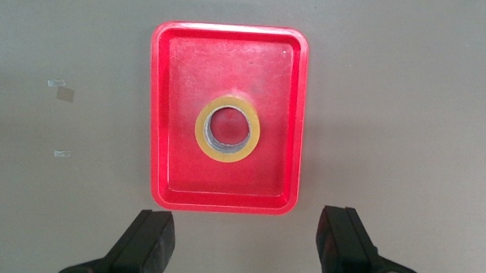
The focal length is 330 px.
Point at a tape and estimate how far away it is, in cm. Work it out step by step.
Pixel: (220, 152)
Edge pixels: (227, 96), (227, 162)
Apparent size = 162 - 96 = 66 px
True size ~ 11.3 cm
Depth = focal length * true size / apparent size = 330 * 11.3 / 66 = 56.5 cm
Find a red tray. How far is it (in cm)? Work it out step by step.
Pixel: (228, 82)
Edge pixels: (221, 210), (231, 26)
Apparent size = sqrt((231 - 221)**2 + (210 - 26)**2) = 184 px
True size ~ 32.8 cm
Depth = focal length * true size / apparent size = 330 * 32.8 / 184 = 58.8 cm
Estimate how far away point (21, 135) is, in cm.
60.1
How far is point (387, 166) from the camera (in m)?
0.616
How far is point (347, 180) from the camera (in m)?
0.620
